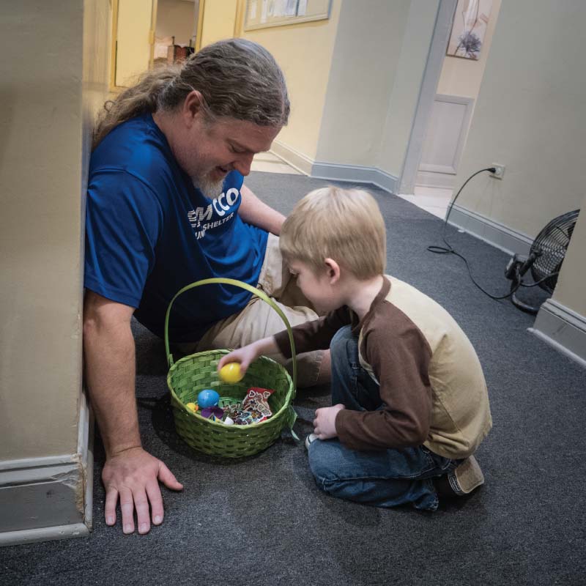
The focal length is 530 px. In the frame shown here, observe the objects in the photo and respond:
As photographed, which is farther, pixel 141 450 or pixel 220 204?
pixel 220 204

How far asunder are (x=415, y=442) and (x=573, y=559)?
40 centimetres

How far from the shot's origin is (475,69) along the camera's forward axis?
460 centimetres

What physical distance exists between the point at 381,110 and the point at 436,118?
74cm

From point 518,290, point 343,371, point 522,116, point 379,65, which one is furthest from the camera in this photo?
point 379,65

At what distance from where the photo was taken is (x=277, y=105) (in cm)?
102

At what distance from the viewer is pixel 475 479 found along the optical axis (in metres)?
1.08

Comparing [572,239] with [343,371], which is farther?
[572,239]

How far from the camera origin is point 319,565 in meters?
0.91

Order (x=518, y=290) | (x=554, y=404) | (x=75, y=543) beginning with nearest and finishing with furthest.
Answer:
(x=75, y=543) < (x=554, y=404) < (x=518, y=290)

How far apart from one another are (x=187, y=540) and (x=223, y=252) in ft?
2.13

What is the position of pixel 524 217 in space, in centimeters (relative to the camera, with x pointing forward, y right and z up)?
(282, 123, 40)

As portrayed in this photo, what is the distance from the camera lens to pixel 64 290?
738 millimetres

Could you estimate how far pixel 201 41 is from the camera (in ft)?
21.3

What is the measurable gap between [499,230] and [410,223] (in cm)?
50

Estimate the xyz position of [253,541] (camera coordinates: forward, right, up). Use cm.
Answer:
(93, -7, -43)

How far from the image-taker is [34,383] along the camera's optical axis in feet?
2.54

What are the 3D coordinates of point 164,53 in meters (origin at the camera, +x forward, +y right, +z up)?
(7.14, -1.72, 3.21)

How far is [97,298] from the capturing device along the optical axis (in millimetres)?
899

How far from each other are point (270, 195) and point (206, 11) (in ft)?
13.6

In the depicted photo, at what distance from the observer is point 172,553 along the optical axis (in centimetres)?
88

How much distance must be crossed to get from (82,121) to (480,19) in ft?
15.4
